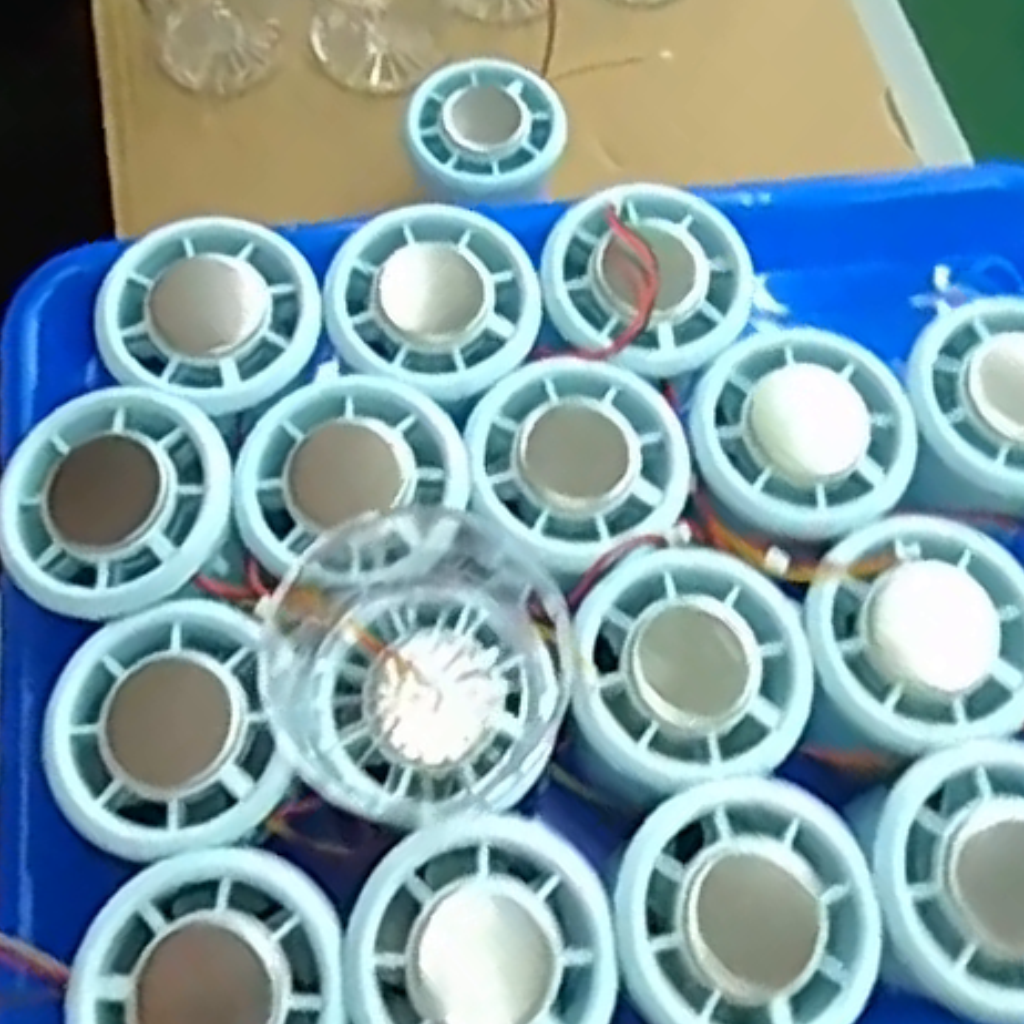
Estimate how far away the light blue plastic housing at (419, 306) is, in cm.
35.7
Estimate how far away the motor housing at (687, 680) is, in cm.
33.0
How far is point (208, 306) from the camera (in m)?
0.344
